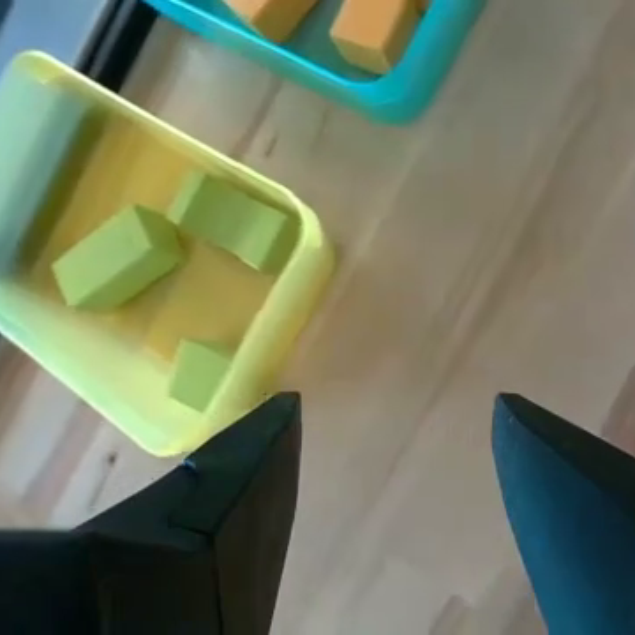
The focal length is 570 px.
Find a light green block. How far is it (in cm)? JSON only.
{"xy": [129, 253], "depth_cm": 29.2}
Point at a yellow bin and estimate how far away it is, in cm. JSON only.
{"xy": [74, 157], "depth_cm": 33.2}
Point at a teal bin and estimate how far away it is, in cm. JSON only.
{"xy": [392, 96], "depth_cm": 24.0}
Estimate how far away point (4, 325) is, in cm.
27.4
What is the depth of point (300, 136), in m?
0.300
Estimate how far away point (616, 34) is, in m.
0.251
